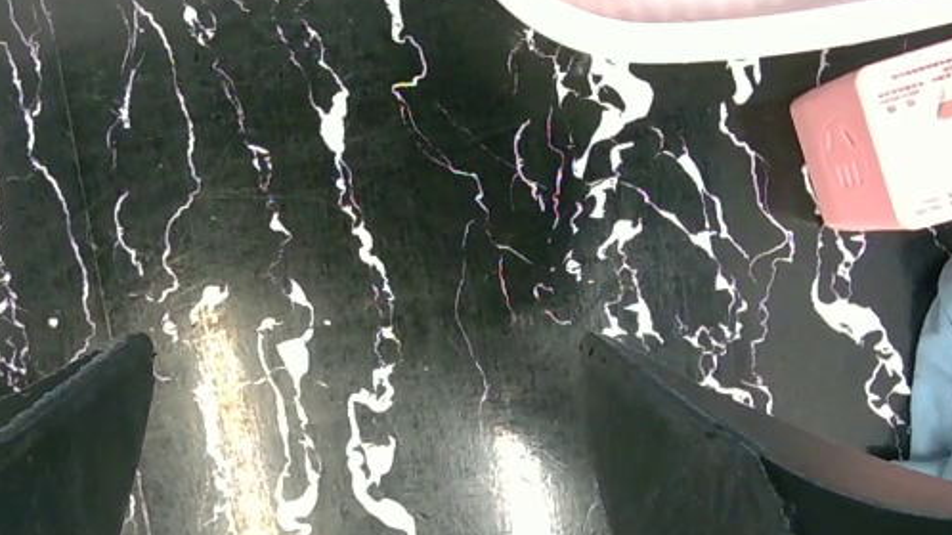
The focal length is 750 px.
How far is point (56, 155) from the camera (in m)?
0.359
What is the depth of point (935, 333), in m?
0.308
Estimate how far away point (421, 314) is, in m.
0.343
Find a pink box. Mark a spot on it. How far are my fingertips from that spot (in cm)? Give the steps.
Where the fingertips would meet: at (359, 354), depth ≈ 14.9 cm
Pink box: at (897, 134), depth ≈ 25.6 cm
Forward = object depth - fingertip depth = 25.6 - 14.9 = 10.7 cm
Right of the fingertips ≈ 18.5 cm
Down from the fingertips ≈ -6.2 cm
Total distance = √(forward² + right² + down²) = √(10.7² + 18.5² + (-6.2)²) = 22.3 cm
